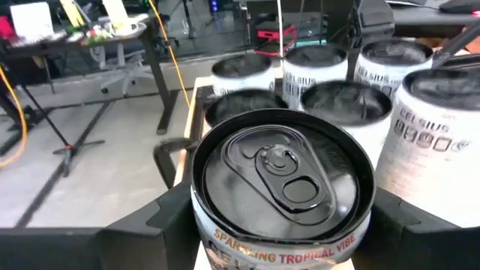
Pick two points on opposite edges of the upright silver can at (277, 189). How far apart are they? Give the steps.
Actual size ≈ 5.5 cm
Edge pixels: (191, 189), (374, 189)
Apparent size = 374 - 191 = 183 px
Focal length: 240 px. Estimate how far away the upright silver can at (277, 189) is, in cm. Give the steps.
Depth = focal length * actual size / apparent size = 240 * 5.5 / 183 = 7.2 cm
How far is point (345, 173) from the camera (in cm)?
7.9
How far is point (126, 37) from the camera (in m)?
1.549
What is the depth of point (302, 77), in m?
0.201
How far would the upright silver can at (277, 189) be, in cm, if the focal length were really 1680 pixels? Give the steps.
Depth = focal length * actual size / apparent size = 1680 * 5.5 / 183 = 50.5 cm
